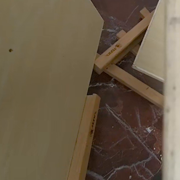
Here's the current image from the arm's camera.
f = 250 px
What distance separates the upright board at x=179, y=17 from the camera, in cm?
Estimated at 6.5 cm.
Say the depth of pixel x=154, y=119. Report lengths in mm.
473 mm or so.
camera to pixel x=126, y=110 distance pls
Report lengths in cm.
I'd estimate 48.4 cm.
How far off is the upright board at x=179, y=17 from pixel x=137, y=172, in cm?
Somewhere around 41.3 cm.
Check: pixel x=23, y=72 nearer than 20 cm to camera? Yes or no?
no
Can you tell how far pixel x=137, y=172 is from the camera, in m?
Pixel x=137, y=172 sits about 0.445 m away.
